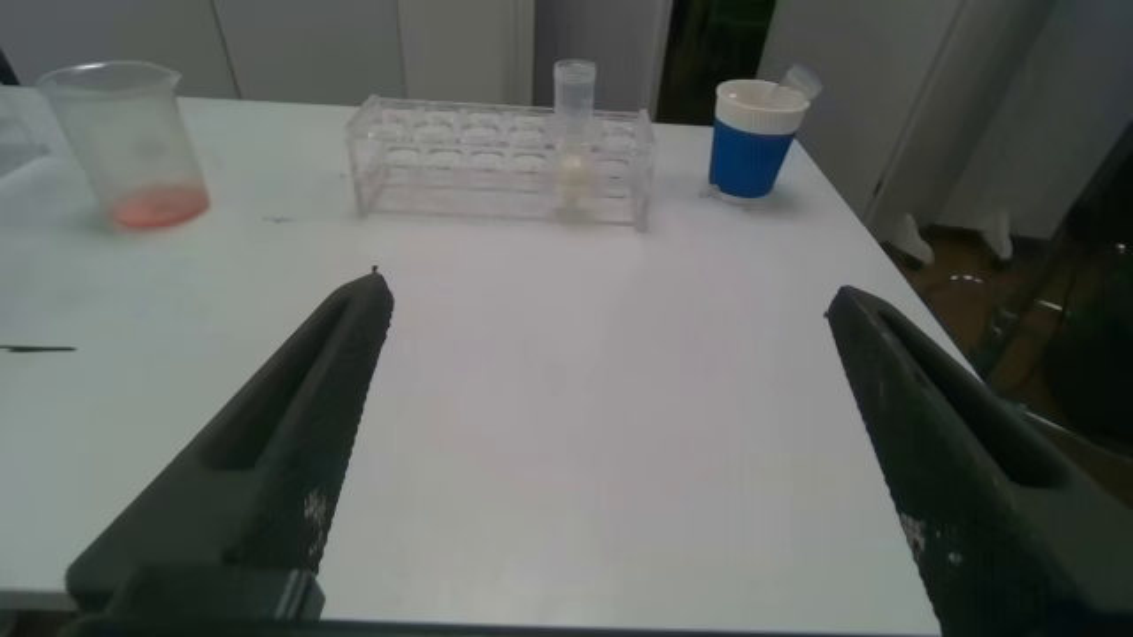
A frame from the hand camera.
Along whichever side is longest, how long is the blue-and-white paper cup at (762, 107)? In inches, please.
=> 3.9 inches
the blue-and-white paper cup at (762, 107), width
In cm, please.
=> 6.4 centimeters
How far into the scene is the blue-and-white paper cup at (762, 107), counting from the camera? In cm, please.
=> 49.9 centimeters
